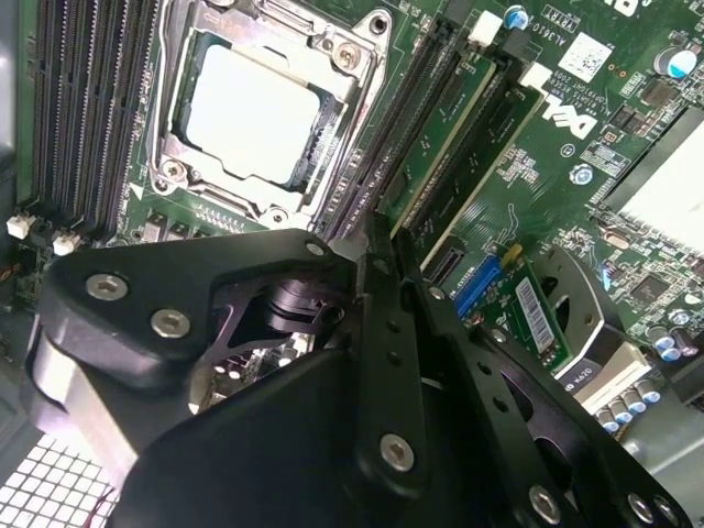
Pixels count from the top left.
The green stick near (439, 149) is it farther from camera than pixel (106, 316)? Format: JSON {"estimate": true}
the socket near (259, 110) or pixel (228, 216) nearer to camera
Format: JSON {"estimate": "socket near (259, 110)"}
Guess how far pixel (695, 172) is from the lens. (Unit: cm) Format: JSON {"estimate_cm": 14.9}
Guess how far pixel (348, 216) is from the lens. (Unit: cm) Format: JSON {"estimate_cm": 18.4}
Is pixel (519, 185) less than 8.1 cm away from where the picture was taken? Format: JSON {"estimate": false}
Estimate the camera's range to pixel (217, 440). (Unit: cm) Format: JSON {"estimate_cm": 6.3}
